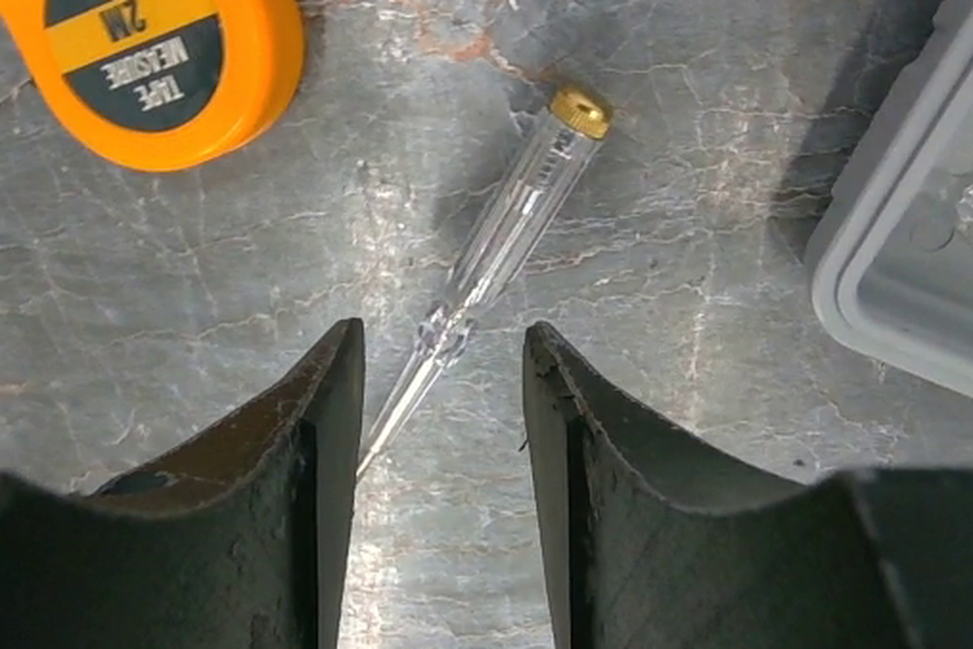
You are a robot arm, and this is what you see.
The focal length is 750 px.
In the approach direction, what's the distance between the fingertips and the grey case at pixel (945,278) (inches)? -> around 0.4 inches
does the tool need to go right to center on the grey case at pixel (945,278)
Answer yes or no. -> yes
